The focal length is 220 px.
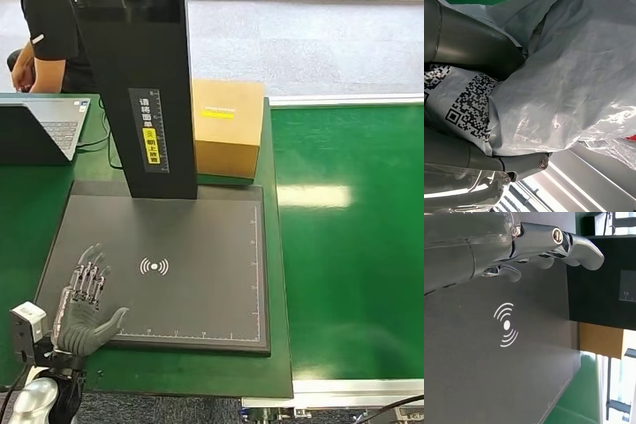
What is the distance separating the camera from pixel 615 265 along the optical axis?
0.32 meters

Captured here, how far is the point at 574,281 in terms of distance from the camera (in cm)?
36.8

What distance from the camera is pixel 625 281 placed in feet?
1.03

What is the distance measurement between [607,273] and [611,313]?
0.222ft

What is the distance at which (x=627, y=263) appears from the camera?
30.3 centimetres

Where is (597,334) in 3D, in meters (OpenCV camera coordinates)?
(0.145, 0.035, 0.459)

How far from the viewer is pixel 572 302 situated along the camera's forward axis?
0.39 m

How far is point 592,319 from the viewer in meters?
0.38

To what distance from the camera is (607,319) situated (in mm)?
360

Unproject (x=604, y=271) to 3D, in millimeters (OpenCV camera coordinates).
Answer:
(115, -71, 328)

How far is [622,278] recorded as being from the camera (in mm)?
316

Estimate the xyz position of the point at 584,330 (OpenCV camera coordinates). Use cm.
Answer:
(11.8, 2.7, 46.1)

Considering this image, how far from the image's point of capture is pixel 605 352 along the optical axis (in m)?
0.48
